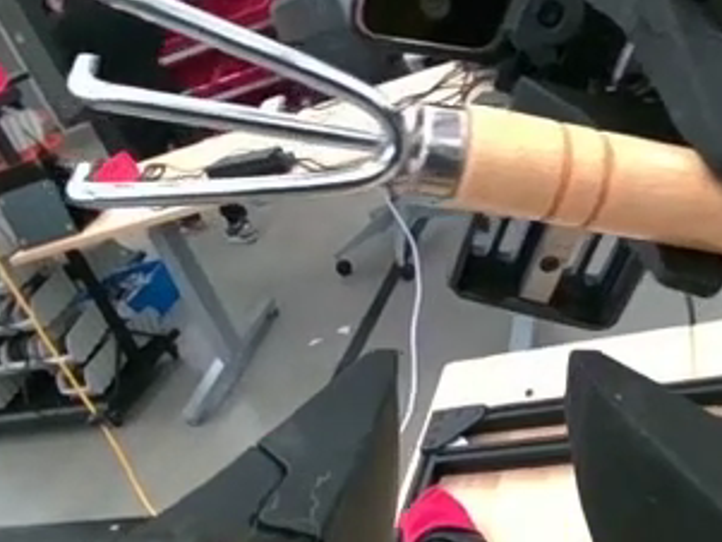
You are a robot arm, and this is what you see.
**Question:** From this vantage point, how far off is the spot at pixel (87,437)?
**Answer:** 3.02 m.

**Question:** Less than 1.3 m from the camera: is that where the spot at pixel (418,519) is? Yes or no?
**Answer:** Yes.

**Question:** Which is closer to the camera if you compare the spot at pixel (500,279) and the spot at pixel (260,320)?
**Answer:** The spot at pixel (500,279).

